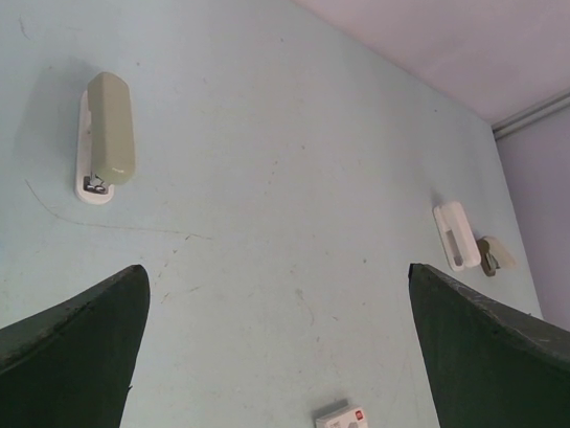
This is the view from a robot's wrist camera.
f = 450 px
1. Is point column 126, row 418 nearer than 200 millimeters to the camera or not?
no
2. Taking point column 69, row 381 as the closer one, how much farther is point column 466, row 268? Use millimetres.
626 millimeters
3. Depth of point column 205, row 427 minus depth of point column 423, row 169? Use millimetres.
-369 millimeters
